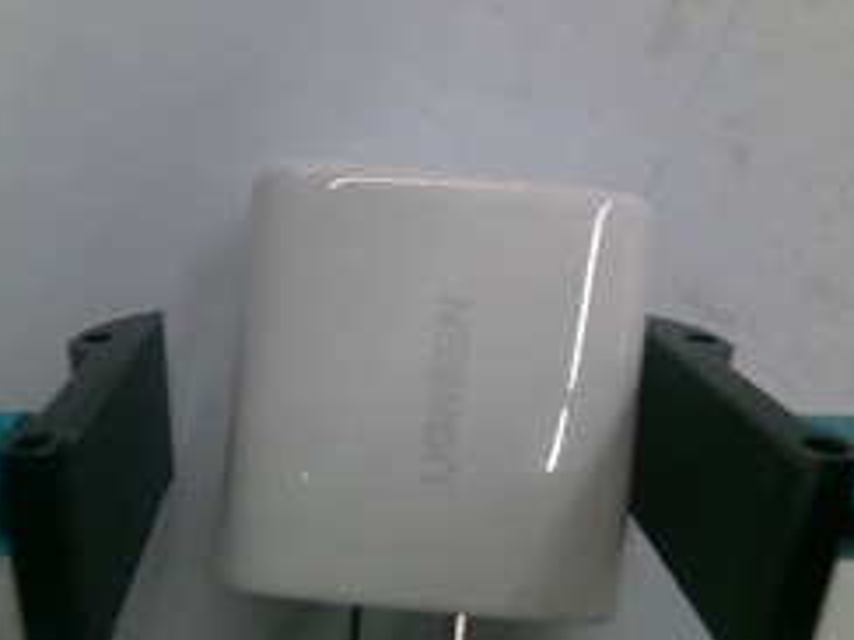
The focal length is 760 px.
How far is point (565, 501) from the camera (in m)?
0.081
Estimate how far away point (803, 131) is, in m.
0.110
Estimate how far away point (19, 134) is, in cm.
10.8
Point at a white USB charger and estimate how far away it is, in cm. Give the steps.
Position in the image: (449, 288)
Edge pixels: (415, 609), (457, 181)
Apparent span = sqrt((457 - 415)^2 + (609 - 181)^2) = 430 px
True span ≈ 4.6 cm
Depth = focal length * true span / apparent span = 760 * 4.6 / 430 = 8.1 cm
